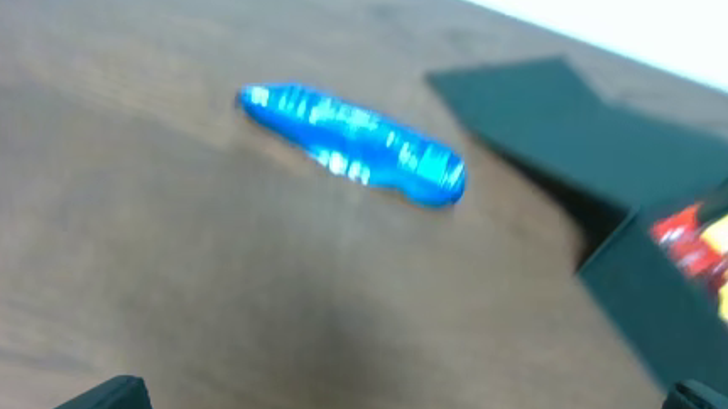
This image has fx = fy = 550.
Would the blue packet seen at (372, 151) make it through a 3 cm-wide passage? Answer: no
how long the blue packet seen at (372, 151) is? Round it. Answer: 18 cm
